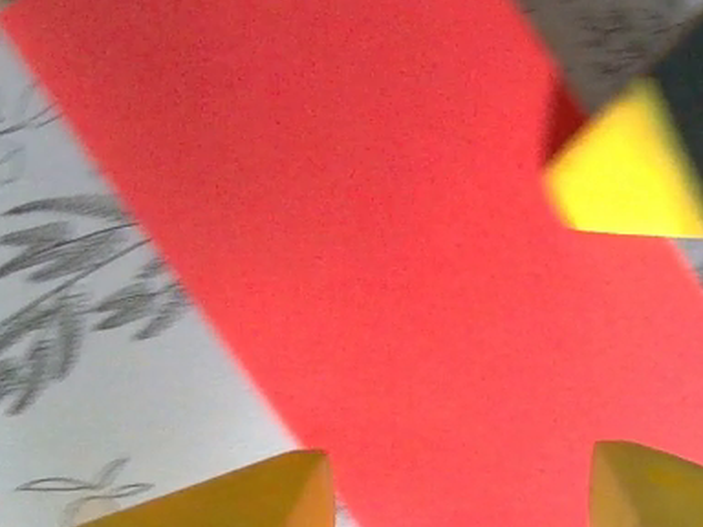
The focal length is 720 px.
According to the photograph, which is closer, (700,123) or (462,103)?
(700,123)

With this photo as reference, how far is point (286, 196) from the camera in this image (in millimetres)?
160

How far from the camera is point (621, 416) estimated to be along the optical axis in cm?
16.5

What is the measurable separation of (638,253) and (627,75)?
0.075 meters

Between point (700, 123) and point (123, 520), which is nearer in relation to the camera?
point (123, 520)

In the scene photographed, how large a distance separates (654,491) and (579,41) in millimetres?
165

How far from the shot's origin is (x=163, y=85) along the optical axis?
15.6 centimetres

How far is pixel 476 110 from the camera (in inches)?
6.37

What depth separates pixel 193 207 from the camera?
0.158 meters

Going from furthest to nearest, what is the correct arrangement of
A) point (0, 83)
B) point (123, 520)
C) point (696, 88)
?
point (0, 83) → point (696, 88) → point (123, 520)

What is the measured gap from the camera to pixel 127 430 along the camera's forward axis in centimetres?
15.5

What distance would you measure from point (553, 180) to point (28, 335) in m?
0.115

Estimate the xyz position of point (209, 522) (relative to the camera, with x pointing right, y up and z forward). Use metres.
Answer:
(-0.014, -0.026, 0.077)

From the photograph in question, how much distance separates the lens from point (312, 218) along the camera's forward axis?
16.0 cm

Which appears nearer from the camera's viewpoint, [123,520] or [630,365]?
[123,520]

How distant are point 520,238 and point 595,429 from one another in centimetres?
4.9

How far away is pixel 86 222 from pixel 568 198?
105 mm

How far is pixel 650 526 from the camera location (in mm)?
68

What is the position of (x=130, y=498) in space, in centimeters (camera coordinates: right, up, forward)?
(-4.4, -4.7, 15.4)

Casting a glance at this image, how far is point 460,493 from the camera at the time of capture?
165mm

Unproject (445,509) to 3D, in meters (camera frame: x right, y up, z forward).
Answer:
(0.022, -0.056, 0.165)

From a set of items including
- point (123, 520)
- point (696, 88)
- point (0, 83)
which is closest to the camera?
point (123, 520)

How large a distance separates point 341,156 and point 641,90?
0.066m
